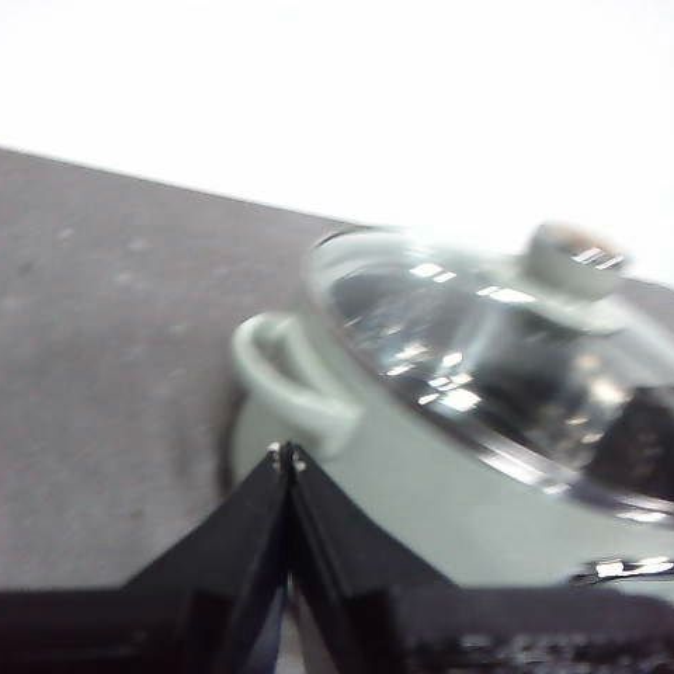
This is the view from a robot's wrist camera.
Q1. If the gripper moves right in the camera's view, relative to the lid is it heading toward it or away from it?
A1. Toward it

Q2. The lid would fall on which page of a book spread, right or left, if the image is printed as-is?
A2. Right

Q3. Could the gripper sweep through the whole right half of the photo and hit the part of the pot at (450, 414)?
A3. Yes

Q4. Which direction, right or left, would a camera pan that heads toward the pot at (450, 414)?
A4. Right

